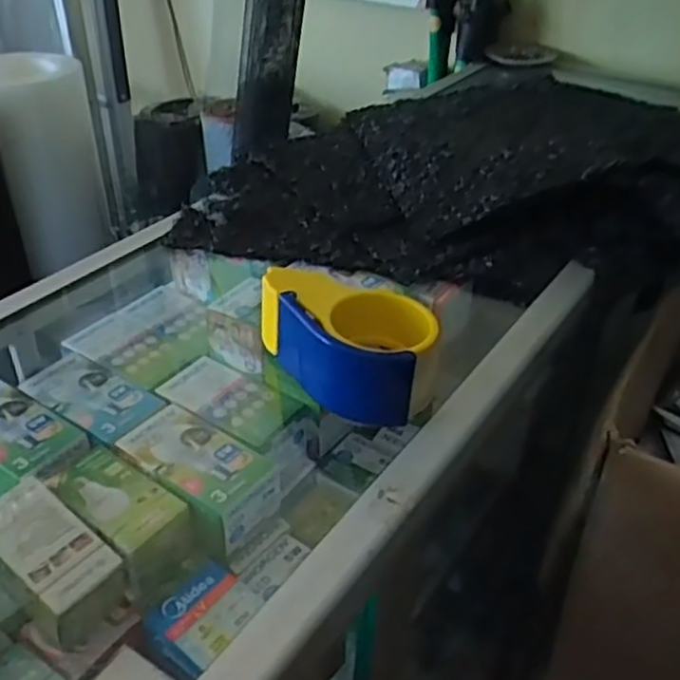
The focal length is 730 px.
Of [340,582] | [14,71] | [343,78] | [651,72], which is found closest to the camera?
[340,582]

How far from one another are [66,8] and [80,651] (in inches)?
67.30

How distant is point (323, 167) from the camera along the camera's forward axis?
838mm

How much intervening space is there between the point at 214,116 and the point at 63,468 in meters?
0.815

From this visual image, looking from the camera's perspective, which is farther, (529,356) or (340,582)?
(529,356)

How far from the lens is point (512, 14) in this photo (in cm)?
139.6

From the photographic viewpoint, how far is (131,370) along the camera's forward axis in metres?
0.648

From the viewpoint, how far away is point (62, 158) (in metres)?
1.537

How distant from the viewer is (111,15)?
6.067ft

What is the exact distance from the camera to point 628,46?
1338 millimetres

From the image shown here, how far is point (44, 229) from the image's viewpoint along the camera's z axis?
156.5 centimetres

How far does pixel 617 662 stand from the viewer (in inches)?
25.62

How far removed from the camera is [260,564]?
1.826 ft

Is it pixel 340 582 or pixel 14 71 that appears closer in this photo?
pixel 340 582

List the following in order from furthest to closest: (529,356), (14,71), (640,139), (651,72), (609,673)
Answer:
(14,71), (651,72), (640,139), (609,673), (529,356)

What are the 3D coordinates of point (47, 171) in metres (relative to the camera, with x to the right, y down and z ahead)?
(-0.617, -0.355, 1.529)

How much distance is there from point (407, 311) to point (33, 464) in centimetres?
30.7

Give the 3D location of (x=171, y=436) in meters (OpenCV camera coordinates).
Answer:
(-0.134, 0.077, 0.577)

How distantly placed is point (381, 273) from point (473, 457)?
27.3 cm

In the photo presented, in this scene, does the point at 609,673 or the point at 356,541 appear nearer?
the point at 356,541

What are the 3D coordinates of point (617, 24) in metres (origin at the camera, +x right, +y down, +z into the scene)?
(0.513, -0.583, 1.340)

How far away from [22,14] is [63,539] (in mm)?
1864

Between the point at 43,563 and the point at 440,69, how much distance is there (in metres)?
1.200
